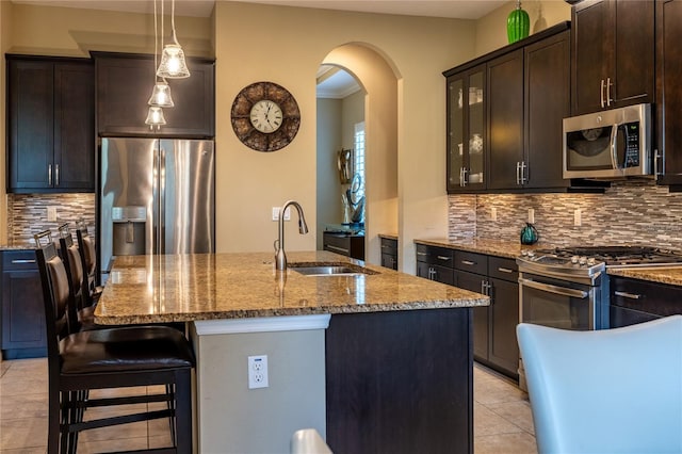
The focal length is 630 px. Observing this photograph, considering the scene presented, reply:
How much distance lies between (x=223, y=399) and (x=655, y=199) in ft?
9.95

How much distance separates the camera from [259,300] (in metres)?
2.25

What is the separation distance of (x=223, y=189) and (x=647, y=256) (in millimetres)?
3256

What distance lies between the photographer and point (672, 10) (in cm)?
322

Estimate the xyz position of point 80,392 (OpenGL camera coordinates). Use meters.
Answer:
(-1.30, -0.83, -3.13)

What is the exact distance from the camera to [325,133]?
32.2ft

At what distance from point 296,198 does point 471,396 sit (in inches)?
133

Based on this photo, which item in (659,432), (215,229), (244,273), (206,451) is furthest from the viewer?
(215,229)

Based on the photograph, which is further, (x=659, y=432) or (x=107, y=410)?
(x=107, y=410)

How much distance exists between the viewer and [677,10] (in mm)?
3199

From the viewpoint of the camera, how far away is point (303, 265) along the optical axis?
12.1ft

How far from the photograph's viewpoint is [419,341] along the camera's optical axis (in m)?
2.28

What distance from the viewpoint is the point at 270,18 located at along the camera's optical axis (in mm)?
5336

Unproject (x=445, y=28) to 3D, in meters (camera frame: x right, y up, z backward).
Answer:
(0.97, 1.84, -5.81)

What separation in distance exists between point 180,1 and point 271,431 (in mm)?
4188

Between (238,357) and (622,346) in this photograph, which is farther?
(238,357)

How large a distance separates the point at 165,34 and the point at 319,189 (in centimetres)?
443

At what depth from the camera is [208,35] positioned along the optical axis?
576 centimetres

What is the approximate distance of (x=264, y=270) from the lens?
10.6ft

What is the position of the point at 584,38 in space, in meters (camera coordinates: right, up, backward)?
(1.49, 1.15, -3.86)

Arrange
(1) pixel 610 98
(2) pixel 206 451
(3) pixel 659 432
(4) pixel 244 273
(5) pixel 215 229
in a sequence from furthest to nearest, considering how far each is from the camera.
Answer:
(5) pixel 215 229
(1) pixel 610 98
(4) pixel 244 273
(2) pixel 206 451
(3) pixel 659 432

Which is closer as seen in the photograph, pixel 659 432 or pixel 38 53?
pixel 659 432

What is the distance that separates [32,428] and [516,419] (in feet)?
8.90
